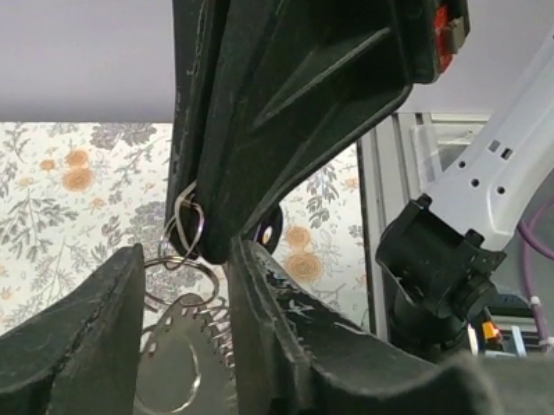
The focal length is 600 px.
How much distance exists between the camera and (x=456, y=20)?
169 mm

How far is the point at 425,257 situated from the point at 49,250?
40.5 centimetres

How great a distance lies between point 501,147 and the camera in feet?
1.494

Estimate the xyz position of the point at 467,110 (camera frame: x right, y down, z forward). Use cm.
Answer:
(24.1, -12.7, 80.6)

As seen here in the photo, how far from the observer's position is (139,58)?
748 mm

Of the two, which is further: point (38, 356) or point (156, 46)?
point (156, 46)

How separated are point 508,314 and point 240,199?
1.679 ft

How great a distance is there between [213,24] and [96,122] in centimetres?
72.1

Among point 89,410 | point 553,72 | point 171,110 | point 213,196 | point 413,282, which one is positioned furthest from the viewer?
point 171,110

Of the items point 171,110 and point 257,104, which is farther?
point 171,110

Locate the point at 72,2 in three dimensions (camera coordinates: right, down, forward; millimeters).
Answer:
(-248, -251, 690)

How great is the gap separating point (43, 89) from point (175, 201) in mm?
719

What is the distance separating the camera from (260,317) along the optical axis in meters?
0.095

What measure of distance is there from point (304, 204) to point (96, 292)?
1.960 feet

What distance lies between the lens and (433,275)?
1.552 ft

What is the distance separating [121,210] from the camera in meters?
0.689

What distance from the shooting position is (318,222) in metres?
0.679

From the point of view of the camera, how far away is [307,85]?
0.507ft

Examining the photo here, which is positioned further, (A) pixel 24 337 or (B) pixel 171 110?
(B) pixel 171 110

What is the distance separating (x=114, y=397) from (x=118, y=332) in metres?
0.010

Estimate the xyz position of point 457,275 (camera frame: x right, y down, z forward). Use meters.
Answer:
(0.130, 0.049, 0.463)

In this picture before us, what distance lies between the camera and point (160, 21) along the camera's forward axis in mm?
710

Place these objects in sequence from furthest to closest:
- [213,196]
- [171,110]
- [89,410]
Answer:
[171,110] → [213,196] → [89,410]
